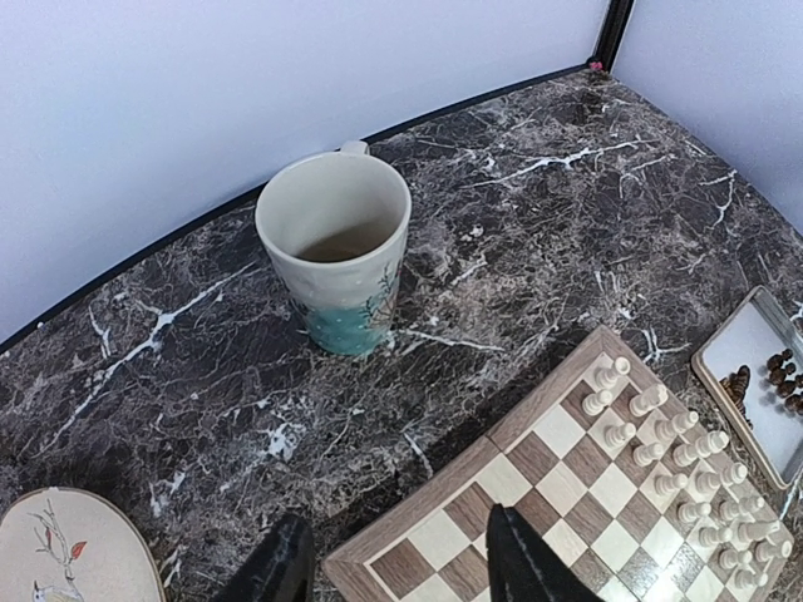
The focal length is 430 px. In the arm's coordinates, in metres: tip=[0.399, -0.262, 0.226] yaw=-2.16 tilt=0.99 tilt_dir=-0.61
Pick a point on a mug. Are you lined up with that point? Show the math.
Mug: pixel (333, 212)
Going straight down, the gripper lands at: (391, 541)
Offset right in the image ≈ -0.040 m
Offset up in the image ≈ 0.211 m
Image right, in the arm's axes = (cos(yaw), sin(yaw)) = (cos(-2.16), sin(-2.16)) = (-0.556, -0.831)
Image up, in the arm's axes = (-sin(yaw), cos(yaw)) = (0.831, -0.556)
Move = offset right × image right + offset up × image up = -0.040 × (-0.556, -0.831) + 0.211 × (0.831, -0.556) = (0.198, -0.084) m
Goal = tip + move = (0.399, -0.262) + (0.198, -0.084) = (0.597, -0.346) m
Length of the move = √(0.198² + (-0.084)²) = 0.215 m
Lined up (within 0.02 m)? 0.215 ≥ 0.02, so no
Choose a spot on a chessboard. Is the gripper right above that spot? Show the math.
Chessboard: pixel (547, 463)
Going straight down, the gripper lands at: (391, 541)
Offset right in the image ≈ 0.110 m
Offset up in the image ≈ 0.048 m
Image right, in the arm's axes = (cos(yaw), sin(yaw)) = (cos(-2.16), sin(-2.16)) = (-0.556, -0.831)
Image up, in the arm's axes = (-sin(yaw), cos(yaw)) = (0.831, -0.556)
Move = offset right × image right + offset up × image up = 0.110 × (-0.556, -0.831) + 0.048 × (0.831, -0.556) = (-0.021, -0.118) m
Goal = tip + move = (0.399, -0.262) + (-0.021, -0.118) = (0.378, -0.380) m
Length of the move = √((-0.021)² + (-0.118)²) = 0.120 m
Lined up (within 0.02 m)? 0.120 ≥ 0.02, so no
